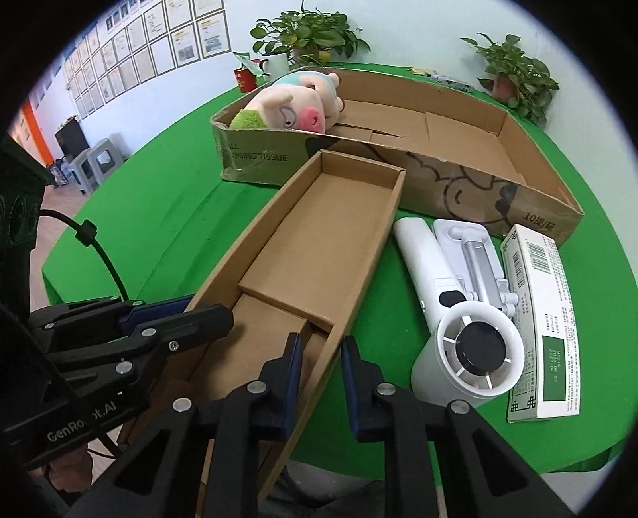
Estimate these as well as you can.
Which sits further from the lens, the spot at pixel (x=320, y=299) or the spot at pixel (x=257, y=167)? The spot at pixel (x=257, y=167).
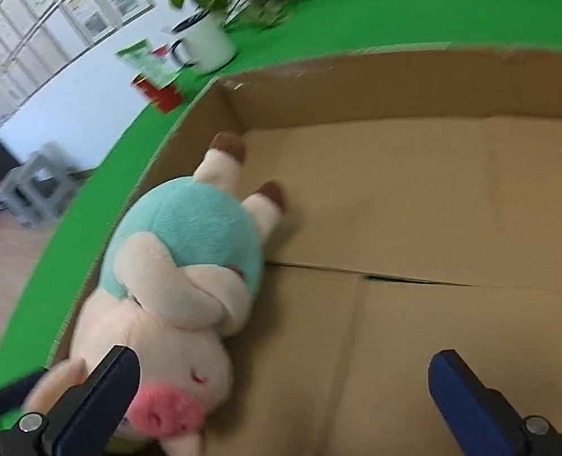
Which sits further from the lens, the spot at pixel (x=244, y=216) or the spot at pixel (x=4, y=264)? The spot at pixel (x=4, y=264).
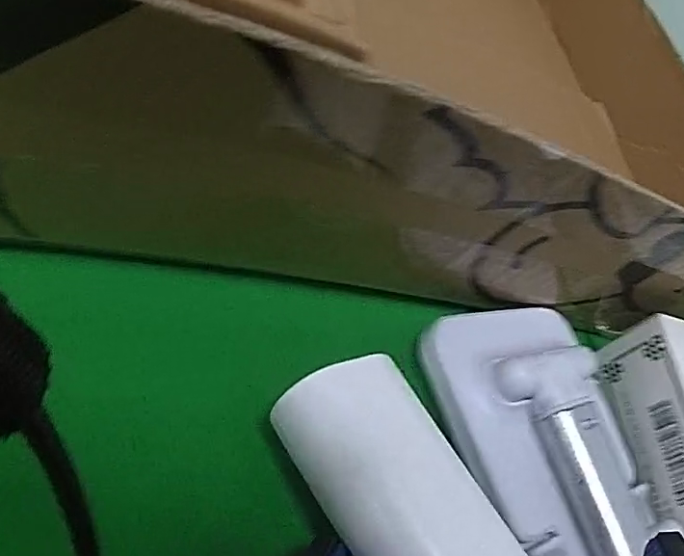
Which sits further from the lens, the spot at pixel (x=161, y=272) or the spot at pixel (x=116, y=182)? The spot at pixel (x=161, y=272).
